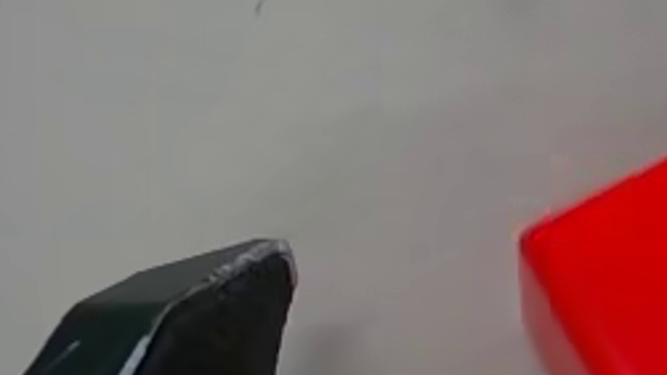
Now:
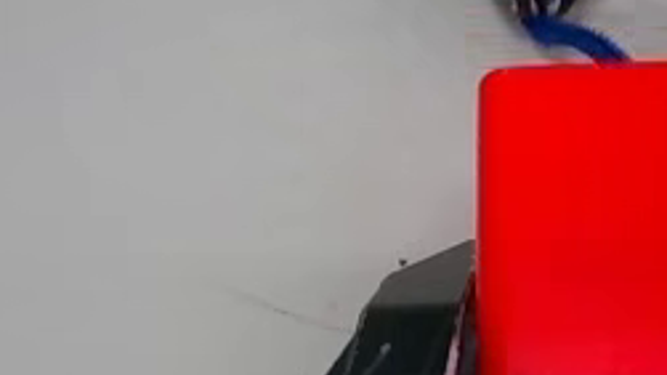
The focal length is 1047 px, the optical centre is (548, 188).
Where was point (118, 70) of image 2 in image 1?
out of view
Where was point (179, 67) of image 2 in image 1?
out of view
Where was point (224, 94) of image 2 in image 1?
out of view
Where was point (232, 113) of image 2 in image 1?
out of view
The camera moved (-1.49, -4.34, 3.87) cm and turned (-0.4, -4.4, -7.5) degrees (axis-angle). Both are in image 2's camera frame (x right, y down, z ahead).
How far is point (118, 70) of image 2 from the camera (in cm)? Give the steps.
Match in image 1: out of view, so can't triangulate
Depth ≈ 11.7 cm
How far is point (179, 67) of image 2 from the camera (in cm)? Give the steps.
Match in image 1: out of view, so can't triangulate
Depth ≈ 11.7 cm
